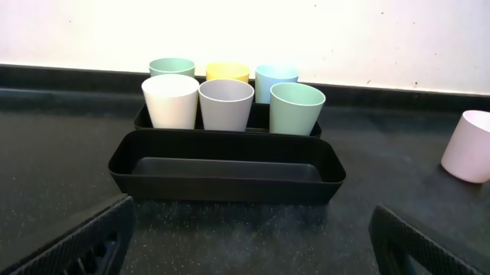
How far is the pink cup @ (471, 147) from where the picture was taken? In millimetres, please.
328 mm
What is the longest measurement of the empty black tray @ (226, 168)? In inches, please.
10.4 in
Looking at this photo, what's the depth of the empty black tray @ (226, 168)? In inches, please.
13.2 in
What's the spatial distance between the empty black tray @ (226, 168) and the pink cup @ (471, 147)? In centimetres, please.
32.9 cm
